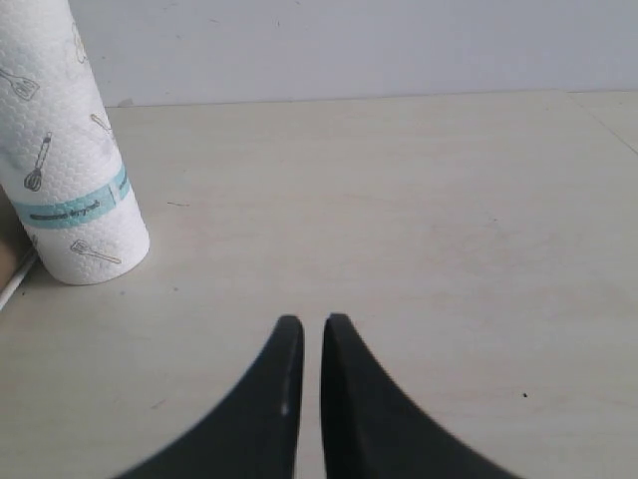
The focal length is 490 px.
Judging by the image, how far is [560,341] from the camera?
322mm

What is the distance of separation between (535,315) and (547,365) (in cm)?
4.2

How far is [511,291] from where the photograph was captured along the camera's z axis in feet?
1.18

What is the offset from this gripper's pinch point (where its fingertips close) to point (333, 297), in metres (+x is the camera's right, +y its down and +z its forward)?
(0.012, 0.026, 0.241)

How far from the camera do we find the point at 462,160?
1.710 feet

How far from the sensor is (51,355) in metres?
0.33

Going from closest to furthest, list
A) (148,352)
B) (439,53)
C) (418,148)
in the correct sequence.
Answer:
1. (148,352)
2. (418,148)
3. (439,53)

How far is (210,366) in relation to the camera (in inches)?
12.43

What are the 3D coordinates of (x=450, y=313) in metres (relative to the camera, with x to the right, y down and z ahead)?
(0.093, 0.067, 0.345)

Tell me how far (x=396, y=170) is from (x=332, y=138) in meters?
0.10

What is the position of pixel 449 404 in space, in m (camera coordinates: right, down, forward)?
(0.077, 0.108, 0.288)

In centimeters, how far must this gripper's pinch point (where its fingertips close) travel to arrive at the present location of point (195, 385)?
21.2

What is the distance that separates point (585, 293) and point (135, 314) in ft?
1.06

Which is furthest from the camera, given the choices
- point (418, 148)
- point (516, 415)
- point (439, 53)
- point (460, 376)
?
point (439, 53)

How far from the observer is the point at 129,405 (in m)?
0.30

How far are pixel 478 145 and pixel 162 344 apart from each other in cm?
39.1

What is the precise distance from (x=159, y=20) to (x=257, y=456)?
0.64 meters

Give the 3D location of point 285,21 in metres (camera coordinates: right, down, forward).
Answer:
(-0.039, -0.242, 0.607)

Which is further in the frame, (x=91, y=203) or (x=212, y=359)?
(x=91, y=203)

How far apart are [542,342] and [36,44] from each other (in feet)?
1.18

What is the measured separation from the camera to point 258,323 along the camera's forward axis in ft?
1.13

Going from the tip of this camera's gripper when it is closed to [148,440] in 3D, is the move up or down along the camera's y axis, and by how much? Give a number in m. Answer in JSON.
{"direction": "down", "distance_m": 0.092}

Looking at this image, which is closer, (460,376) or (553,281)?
(460,376)

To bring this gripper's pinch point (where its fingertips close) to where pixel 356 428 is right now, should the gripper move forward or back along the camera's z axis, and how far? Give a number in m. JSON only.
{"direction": "back", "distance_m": 0.049}

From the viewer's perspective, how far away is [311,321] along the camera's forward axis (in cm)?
34.3

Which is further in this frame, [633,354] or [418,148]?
[418,148]

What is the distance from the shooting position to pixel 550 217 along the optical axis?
43.3 cm
